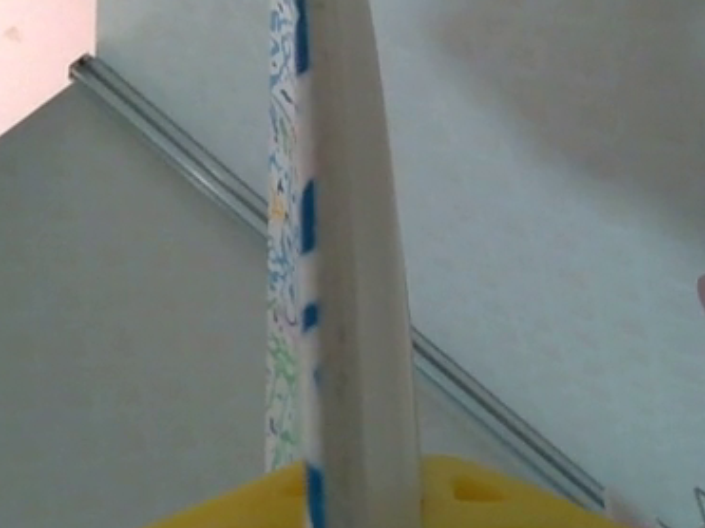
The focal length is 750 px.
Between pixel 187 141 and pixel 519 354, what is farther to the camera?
pixel 187 141

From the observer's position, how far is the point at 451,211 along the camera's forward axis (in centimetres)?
68.1

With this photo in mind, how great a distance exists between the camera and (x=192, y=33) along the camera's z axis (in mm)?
700

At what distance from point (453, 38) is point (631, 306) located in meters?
0.287

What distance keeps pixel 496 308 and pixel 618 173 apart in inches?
10.53

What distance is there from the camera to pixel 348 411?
0.063 meters

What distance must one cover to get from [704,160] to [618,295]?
18.5cm

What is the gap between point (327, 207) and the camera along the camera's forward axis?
2.69 inches

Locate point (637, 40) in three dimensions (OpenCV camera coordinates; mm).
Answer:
(173, -135, 436)

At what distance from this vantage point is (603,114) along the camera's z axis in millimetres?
495

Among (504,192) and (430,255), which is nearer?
(504,192)

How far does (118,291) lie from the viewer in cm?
82.7

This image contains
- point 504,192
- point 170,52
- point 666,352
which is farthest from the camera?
point 170,52

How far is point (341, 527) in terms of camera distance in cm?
6.1

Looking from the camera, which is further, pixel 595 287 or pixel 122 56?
pixel 122 56

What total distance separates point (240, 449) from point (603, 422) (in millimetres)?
397

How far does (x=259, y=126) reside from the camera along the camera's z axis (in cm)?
76.6

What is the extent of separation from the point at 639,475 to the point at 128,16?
758 millimetres

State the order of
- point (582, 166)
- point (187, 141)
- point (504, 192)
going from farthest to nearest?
1. point (187, 141)
2. point (504, 192)
3. point (582, 166)

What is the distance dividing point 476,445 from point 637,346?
315 millimetres

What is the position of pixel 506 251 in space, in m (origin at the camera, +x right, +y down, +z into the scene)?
(0.141, -0.012, 0.681)

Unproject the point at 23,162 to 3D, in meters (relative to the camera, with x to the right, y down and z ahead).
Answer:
(-0.361, -0.113, 0.829)

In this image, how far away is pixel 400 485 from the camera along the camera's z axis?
7.1 cm
